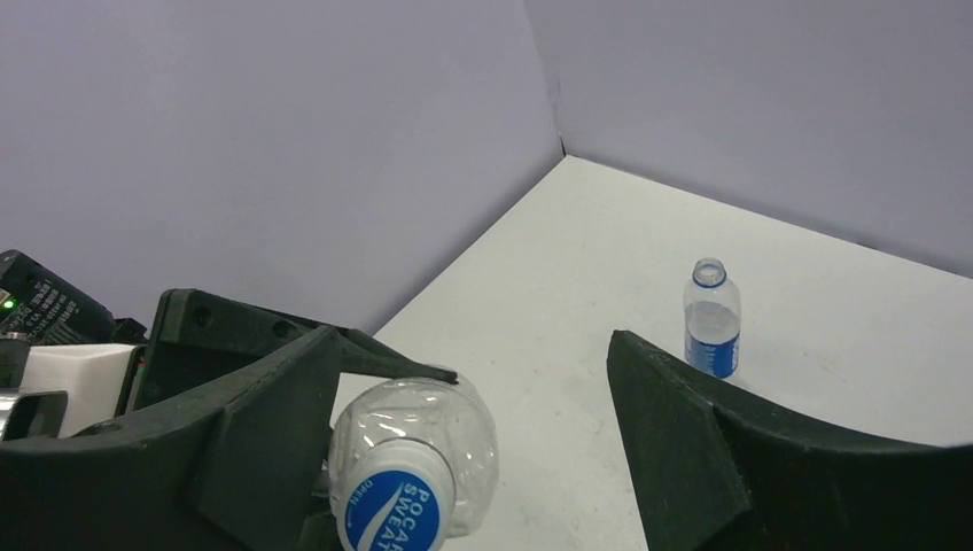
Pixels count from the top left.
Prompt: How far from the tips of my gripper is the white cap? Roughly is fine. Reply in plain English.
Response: 5 centimetres in a straight line.

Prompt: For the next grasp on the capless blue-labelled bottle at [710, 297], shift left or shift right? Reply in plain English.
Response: It's right for the capless blue-labelled bottle at [710, 297].

